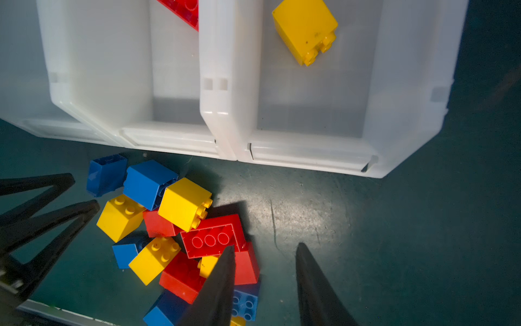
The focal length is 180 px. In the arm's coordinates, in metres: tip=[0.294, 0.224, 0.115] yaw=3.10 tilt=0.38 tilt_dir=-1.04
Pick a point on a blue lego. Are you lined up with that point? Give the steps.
Blue lego: pixel (107, 169)
Where the gripper would land: (279, 187)
Gap right in the picture ≈ -0.192 m
Gap up in the picture ≈ 0.016 m
Picture right, in the arm's axes = (cos(yaw), sin(yaw)) = (cos(3.10), sin(3.10)) = (-0.999, 0.042)
Picture up, in the arm's axes = (-sin(yaw), cos(yaw)) = (-0.042, -0.999)
Move = gap right * picture right + gap up * picture up = -0.192 * (-0.999, 0.042) + 0.016 * (-0.042, -0.999) = (0.191, -0.024) m
Target = tip + move = (0.294, 0.224) + (0.191, -0.024) = (0.485, 0.200) m
Distance to move = sqrt(0.191^2 + (-0.024)^2) = 0.193 m
Lined up (within 0.02 m)? 0.193 >= 0.02, so no
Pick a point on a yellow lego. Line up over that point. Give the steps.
Yellow lego: pixel (185, 203)
Where the gripper would land: (279, 187)
Gap right in the picture ≈ -0.093 m
Gap up in the picture ≈ -0.011 m
Picture right, in the arm's axes = (cos(yaw), sin(yaw)) = (cos(3.10), sin(3.10)) = (-0.999, 0.042)
Picture up, in the arm's axes = (-sin(yaw), cos(yaw)) = (-0.042, -0.999)
Move = gap right * picture right + gap up * picture up = -0.093 * (-0.999, 0.042) + (-0.011) * (-0.042, -0.999) = (0.093, 0.007) m
Target = tip + move = (0.294, 0.224) + (0.093, 0.007) = (0.387, 0.231) m
Distance to move = sqrt(0.093^2 + 0.007^2) = 0.093 m
Lined up before the move (within 0.02 m)? 0.093 >= 0.02, so no
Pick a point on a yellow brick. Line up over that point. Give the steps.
Yellow brick: pixel (120, 220)
Where the gripper would land: (279, 187)
Gap right in the picture ≈ -0.175 m
Gap up in the picture ≈ -0.036 m
Picture right, in the arm's axes = (cos(yaw), sin(yaw)) = (cos(3.10), sin(3.10)) = (-0.999, 0.042)
Picture up, in the arm's axes = (-sin(yaw), cos(yaw)) = (-0.042, -0.999)
Move = gap right * picture right + gap up * picture up = -0.175 * (-0.999, 0.042) + (-0.036) * (-0.042, -0.999) = (0.176, 0.029) m
Target = tip + move = (0.294, 0.224) + (0.176, 0.029) = (0.470, 0.253) m
Distance to move = sqrt(0.176^2 + 0.029^2) = 0.178 m
Lined up before the move (within 0.02 m)? 0.178 >= 0.02, so no
